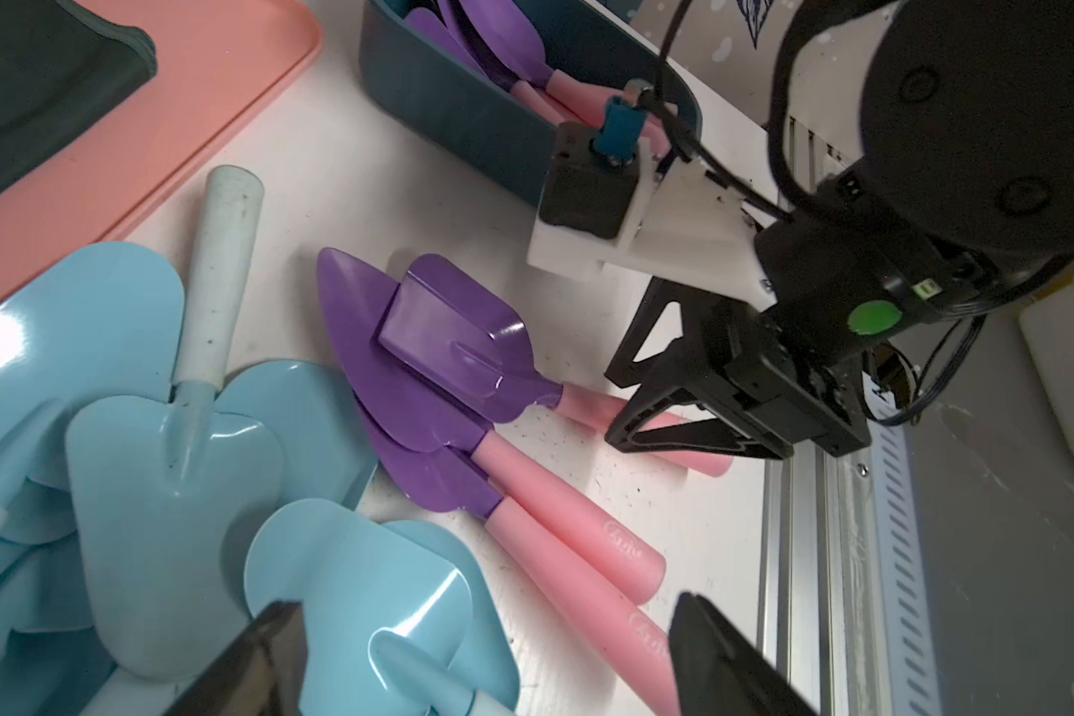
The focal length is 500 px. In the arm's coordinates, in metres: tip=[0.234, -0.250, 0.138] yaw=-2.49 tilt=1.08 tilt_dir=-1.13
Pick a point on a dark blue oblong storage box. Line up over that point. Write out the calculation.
Dark blue oblong storage box: at (436, 96)
Where the gripper would land: (378, 647)
Gap right in the picture ≈ -0.002 m
Gap up in the picture ≈ 0.272 m
Picture right, in the arm's axes = (cos(yaw), sin(yaw)) = (cos(-2.49), sin(-2.49)) = (-0.795, -0.606)
Picture up, in the arm's axes = (-sin(yaw), cos(yaw)) = (0.606, -0.795)
Move = gap right × picture right + gap up × picture up = -0.002 × (-0.795, -0.606) + 0.272 × (0.606, -0.795) = (0.166, -0.215) m
Target = tip + move = (0.234, -0.250) + (0.166, -0.215) = (0.400, -0.465) m
Distance to move = √(0.166² + (-0.215)²) = 0.272 m
Lined up before the move (within 0.02 m)? 0.272 ≥ 0.02, so no
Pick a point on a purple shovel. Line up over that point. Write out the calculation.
Purple shovel: at (451, 329)
Where the gripper would land: (378, 647)
Gap right in the picture ≈ 0.020 m
Gap up in the picture ≈ 0.130 m
Picture right, in the arm's axes = (cos(yaw), sin(yaw)) = (cos(-2.49), sin(-2.49)) = (-0.795, -0.606)
Picture up, in the arm's axes = (-sin(yaw), cos(yaw)) = (0.606, -0.795)
Move = gap right × picture right + gap up × picture up = 0.020 × (-0.795, -0.606) + 0.130 × (0.606, -0.795) = (0.063, -0.115) m
Target = tip + move = (0.234, -0.250) + (0.063, -0.115) = (0.297, -0.365) m
Distance to move = √(0.063² + (-0.115)²) = 0.131 m
Lined up before the move (within 0.02 m)? 0.131 ≥ 0.02, so no
